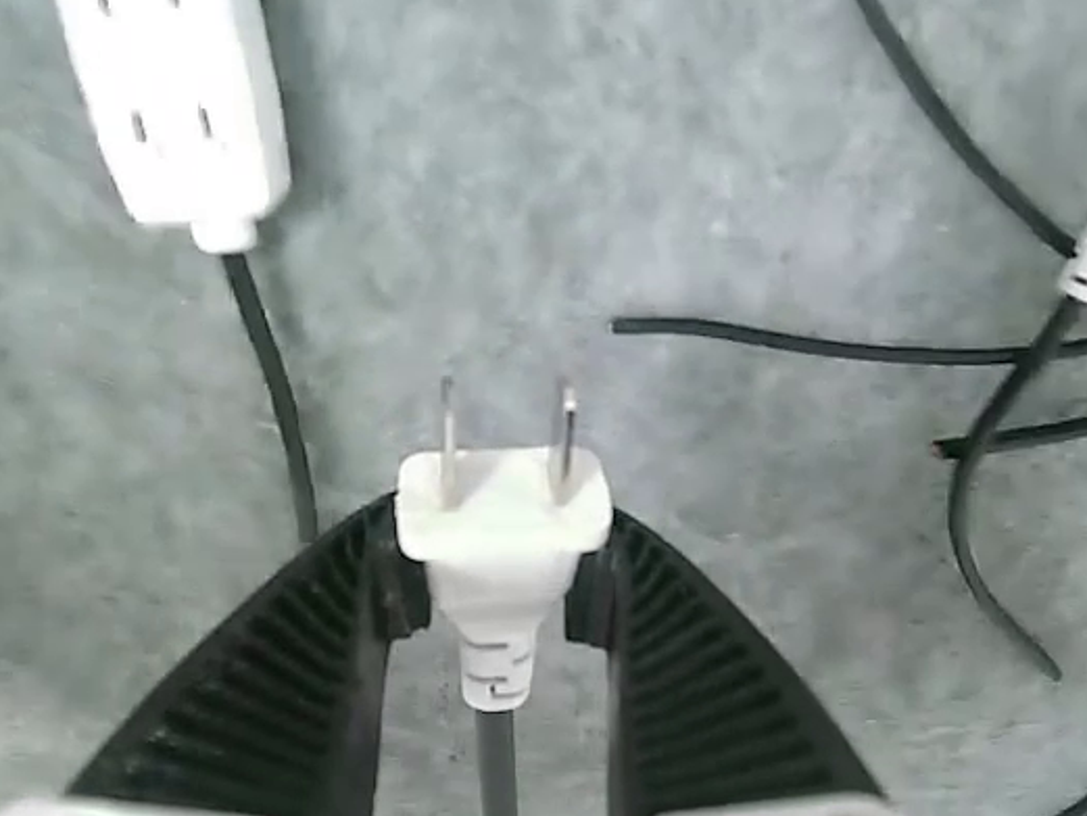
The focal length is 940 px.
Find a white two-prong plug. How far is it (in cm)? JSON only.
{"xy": [501, 522], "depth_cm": 11.9}
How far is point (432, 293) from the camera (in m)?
0.202
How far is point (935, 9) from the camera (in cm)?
17.7
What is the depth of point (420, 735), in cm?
26.0
